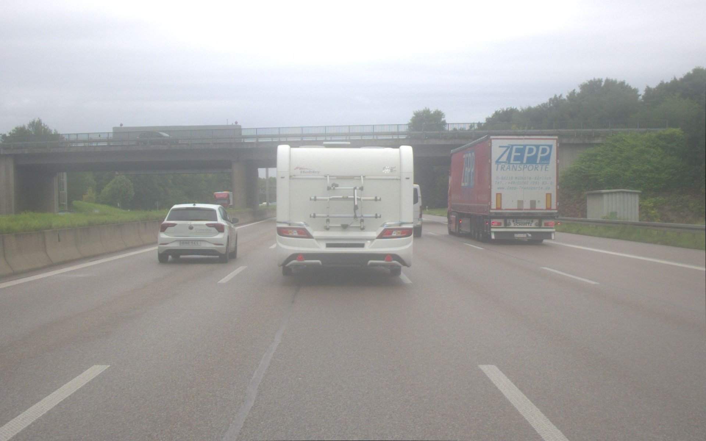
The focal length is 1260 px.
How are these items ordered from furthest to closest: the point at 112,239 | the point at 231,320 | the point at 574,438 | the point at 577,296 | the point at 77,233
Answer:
the point at 112,239
the point at 77,233
the point at 577,296
the point at 231,320
the point at 574,438

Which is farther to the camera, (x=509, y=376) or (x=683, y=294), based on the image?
(x=683, y=294)

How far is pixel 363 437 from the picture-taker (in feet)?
26.8

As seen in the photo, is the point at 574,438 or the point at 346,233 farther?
the point at 346,233

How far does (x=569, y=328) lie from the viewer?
598 inches

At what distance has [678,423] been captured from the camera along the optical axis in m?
8.67

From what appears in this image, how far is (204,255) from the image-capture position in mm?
28784

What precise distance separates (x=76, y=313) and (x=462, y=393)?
8099 mm

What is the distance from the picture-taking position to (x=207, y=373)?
11.0 m

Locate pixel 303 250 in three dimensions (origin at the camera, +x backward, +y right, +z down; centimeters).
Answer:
(-2105, -79, 57)

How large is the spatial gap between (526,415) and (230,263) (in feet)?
67.3

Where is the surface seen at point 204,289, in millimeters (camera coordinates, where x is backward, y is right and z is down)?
(-21863, -2529, 1260)

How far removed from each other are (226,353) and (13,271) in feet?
42.1

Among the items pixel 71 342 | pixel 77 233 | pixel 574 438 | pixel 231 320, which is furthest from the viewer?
pixel 77 233

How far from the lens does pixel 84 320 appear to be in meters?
15.8

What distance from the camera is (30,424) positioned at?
27.9ft

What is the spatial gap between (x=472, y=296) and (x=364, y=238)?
2046 mm

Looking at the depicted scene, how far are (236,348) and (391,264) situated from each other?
8.32 meters

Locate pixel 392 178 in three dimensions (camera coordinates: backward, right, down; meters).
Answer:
(-21.17, 0.70, -0.63)

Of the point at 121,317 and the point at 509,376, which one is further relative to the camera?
the point at 121,317

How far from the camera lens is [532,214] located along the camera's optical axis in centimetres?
4476

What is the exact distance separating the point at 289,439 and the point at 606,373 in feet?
14.1

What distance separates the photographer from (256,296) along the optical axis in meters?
20.1
